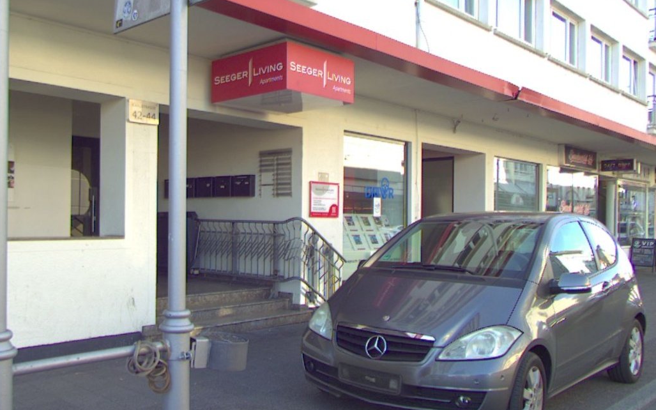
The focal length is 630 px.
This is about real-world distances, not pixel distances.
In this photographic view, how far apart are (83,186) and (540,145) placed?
11.2 metres

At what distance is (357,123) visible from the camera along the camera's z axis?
33.4ft

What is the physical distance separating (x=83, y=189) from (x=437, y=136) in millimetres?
6592

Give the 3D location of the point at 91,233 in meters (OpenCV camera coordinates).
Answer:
(-2.52, 0.29, 6.45)

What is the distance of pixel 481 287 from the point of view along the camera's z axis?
15.9 feet

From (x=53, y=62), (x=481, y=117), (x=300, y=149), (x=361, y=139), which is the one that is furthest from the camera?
(x=481, y=117)

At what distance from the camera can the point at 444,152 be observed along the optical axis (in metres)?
14.6

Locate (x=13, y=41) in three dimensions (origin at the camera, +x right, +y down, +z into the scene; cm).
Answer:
(-112, -57, 213)

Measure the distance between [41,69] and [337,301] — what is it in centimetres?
359

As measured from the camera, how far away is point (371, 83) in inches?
384

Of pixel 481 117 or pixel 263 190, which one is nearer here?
pixel 263 190

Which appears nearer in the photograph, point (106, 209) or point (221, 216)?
point (106, 209)

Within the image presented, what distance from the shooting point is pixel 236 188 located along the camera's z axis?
9.69m

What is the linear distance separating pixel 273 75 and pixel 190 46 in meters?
4.25

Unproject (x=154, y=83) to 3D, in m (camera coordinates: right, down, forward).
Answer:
(-1.96, -1.33, 7.01)

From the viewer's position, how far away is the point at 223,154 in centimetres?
1017

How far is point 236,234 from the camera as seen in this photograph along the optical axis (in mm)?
9713

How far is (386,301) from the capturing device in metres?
4.88

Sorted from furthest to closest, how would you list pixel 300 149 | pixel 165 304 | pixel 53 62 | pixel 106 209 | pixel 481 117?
pixel 481 117
pixel 300 149
pixel 165 304
pixel 106 209
pixel 53 62

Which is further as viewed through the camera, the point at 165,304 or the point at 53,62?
the point at 165,304

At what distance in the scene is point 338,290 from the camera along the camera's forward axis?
17.9 feet

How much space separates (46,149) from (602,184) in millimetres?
15621

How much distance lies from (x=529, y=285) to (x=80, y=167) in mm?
6145
